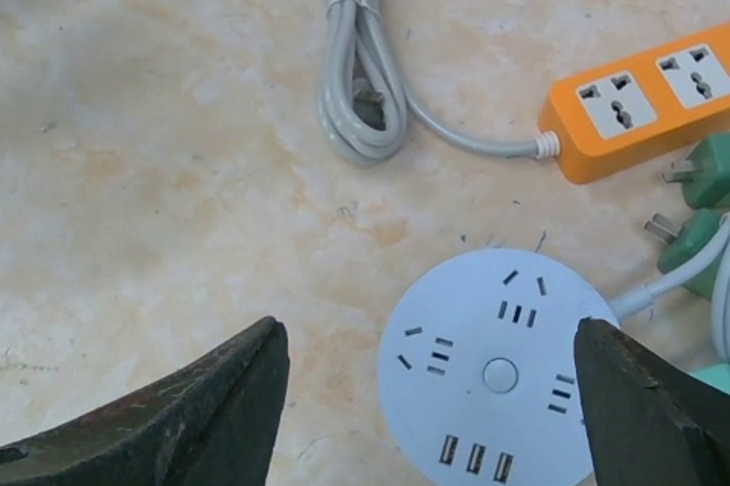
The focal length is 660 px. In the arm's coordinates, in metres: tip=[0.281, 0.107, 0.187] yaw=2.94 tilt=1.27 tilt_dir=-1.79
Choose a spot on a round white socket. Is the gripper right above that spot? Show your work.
Round white socket: at (482, 409)
Spot straight below the gripper: (417, 421)
Gap right in the image ≈ 0.028 m
Gap up in the image ≈ 0.005 m
Image right, in the arm's axes = (cos(yaw), sin(yaw)) = (cos(2.94), sin(2.94)) = (-0.980, 0.200)
Image up, in the arm's axes = (-sin(yaw), cos(yaw)) = (-0.200, -0.980)
Move = gap right × image right + gap up × image up = 0.028 × (-0.980, 0.200) + 0.005 × (-0.200, -0.980) = (-0.028, 0.001) m
New position = tip + move = (0.281, 0.107) + (-0.028, 0.001) = (0.253, 0.108) m
Distance to move = √((-0.028)² + 0.001²) = 0.028 m
Lined up (within 0.02 m)? 0.028 ≥ 0.02, so no
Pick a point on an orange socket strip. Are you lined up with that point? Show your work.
Orange socket strip: at (674, 93)
Spot straight below the gripper: (417, 421)
Gap right in the image ≈ 0.132 m
Gap up in the image ≈ 0.169 m
Image right, in the arm's axes = (cos(yaw), sin(yaw)) = (cos(2.94), sin(2.94)) = (-0.980, 0.200)
Image up, in the arm's axes = (-sin(yaw), cos(yaw)) = (-0.200, -0.980)
Move = gap right × image right + gap up × image up = 0.132 × (-0.980, 0.200) + 0.169 × (-0.200, -0.980) = (-0.163, -0.139) m
New position = tip + move = (0.281, 0.107) + (-0.163, -0.139) = (0.118, -0.032) m
Distance to move = √((-0.163)² + (-0.139)²) = 0.214 m
Lined up (within 0.02 m)? 0.214 ≥ 0.02, so no
